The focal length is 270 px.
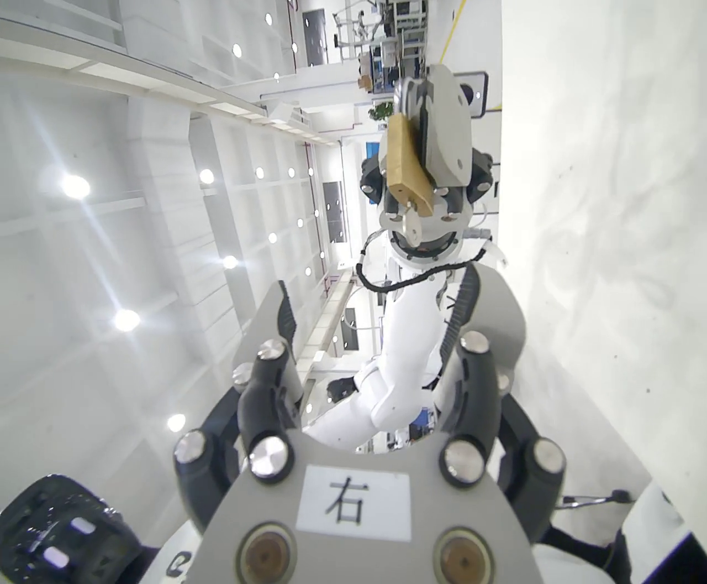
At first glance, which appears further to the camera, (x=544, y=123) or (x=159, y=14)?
(x=159, y=14)

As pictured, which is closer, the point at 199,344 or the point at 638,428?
the point at 638,428

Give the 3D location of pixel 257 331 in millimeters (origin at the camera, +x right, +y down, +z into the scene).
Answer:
(-43, 21, 106)

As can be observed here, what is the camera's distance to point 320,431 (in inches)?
20.34

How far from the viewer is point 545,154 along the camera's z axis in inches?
13.89

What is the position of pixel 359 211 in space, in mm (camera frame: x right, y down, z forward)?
(-90, -1748, 6693)

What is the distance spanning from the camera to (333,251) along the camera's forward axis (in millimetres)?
7506

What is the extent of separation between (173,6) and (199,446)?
5.879 metres

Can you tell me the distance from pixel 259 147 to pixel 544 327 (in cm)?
634.2

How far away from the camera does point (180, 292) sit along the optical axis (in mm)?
3708

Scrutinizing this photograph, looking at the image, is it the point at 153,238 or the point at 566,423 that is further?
the point at 153,238

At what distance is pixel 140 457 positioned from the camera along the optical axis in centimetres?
306.3

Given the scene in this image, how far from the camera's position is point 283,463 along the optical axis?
0.198ft

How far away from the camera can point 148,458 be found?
316.7 centimetres

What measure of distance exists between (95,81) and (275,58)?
15.662ft

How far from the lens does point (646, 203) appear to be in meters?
0.207

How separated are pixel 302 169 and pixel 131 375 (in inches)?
223.93
